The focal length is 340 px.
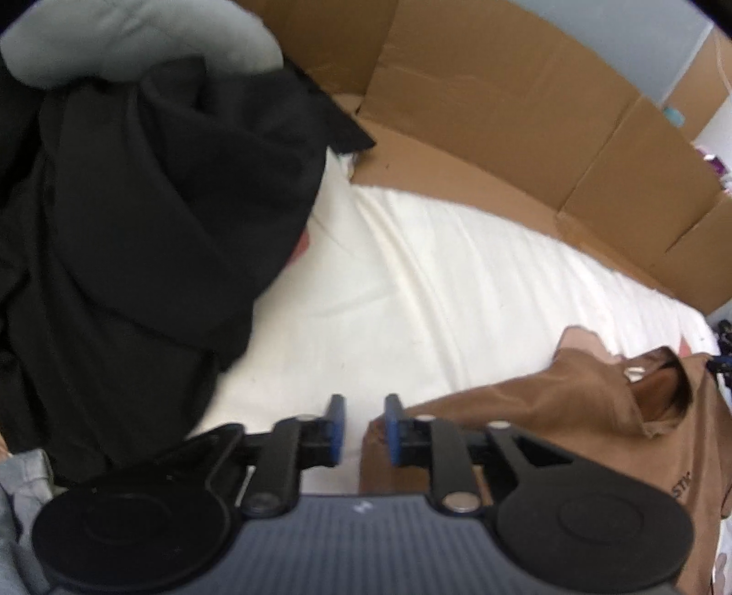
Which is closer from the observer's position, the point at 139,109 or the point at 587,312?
the point at 139,109

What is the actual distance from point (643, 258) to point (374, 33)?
48.5cm

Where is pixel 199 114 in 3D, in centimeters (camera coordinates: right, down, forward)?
(-6.9, -8.7, 11.0)

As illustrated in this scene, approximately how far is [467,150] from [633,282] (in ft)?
0.929

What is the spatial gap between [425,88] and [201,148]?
12.26 inches

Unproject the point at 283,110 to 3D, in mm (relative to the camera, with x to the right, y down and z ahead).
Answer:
(-41, -109, 145)

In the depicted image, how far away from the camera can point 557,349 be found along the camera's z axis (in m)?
0.234

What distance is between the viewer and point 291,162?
0.147 metres

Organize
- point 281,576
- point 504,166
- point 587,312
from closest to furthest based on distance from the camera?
point 281,576 < point 587,312 < point 504,166

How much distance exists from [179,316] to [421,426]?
100mm

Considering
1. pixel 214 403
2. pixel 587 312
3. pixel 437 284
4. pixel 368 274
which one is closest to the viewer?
pixel 214 403

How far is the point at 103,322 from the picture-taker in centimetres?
11.0

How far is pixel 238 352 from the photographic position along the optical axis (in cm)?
14.9

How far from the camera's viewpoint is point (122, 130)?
0.101m

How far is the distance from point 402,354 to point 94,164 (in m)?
0.188

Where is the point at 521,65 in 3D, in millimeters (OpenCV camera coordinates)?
(170, -277, 256)

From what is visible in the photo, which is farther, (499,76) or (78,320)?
(499,76)

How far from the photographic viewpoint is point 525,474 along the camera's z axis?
62 millimetres

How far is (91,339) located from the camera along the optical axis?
4.23 inches

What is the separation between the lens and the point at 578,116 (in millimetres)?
277

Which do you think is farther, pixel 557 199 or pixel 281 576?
pixel 557 199

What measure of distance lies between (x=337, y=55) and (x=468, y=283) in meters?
0.301

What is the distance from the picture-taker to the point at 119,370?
0.112 m
